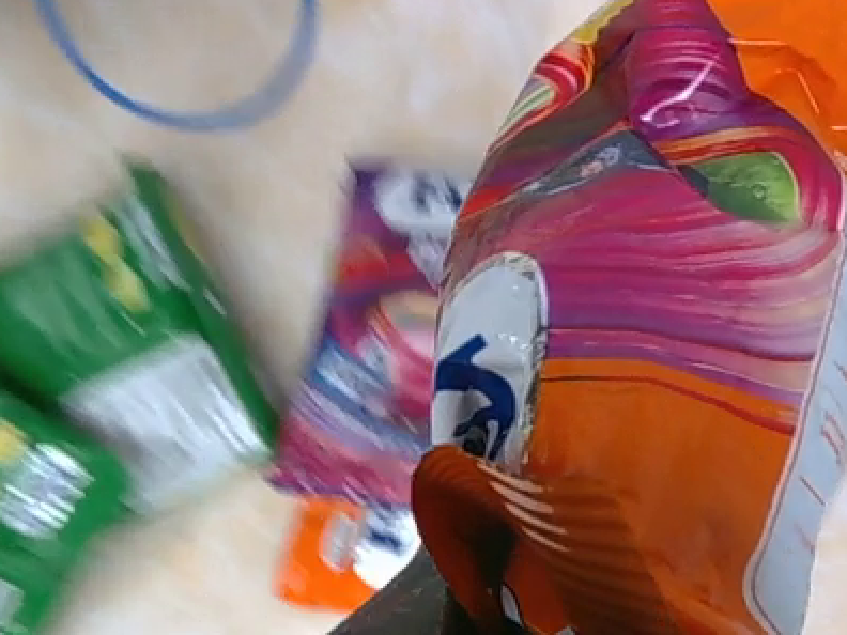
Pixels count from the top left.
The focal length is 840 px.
Sideways move to line up with the orange pouch located at (610,291), please.
Answer: For the orange pouch located at (610,291): 1.4 cm right.
